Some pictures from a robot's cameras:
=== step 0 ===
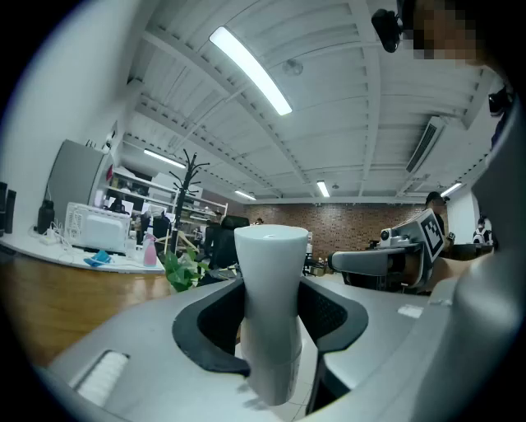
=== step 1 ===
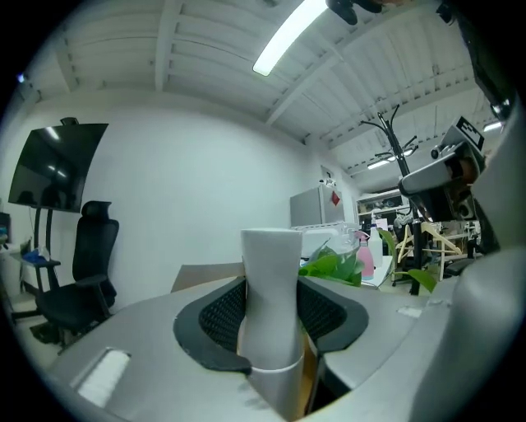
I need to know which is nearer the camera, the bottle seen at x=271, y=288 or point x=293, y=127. the bottle seen at x=271, y=288
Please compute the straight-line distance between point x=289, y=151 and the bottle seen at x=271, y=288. ~2.13 meters
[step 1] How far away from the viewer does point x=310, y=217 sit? ~1.35 meters
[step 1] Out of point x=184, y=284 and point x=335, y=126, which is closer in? point x=184, y=284
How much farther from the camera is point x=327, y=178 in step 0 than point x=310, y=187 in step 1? 1.39 meters
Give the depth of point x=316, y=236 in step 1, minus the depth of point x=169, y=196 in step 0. -2.61 meters
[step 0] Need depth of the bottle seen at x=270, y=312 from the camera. ~0.09 meters
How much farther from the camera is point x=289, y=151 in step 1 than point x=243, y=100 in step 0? 0.54 meters
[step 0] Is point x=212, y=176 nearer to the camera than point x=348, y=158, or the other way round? point x=348, y=158
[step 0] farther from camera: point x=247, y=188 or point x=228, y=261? point x=247, y=188
